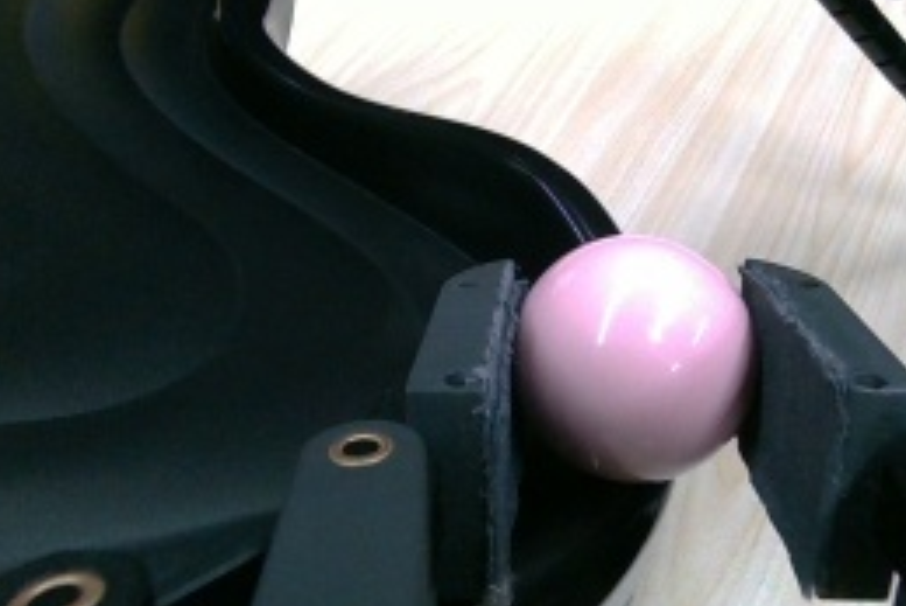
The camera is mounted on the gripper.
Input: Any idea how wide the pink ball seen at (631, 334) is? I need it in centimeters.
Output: 2.8 cm
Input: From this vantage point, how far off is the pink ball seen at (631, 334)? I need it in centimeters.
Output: Somewhere near 8.9 cm.
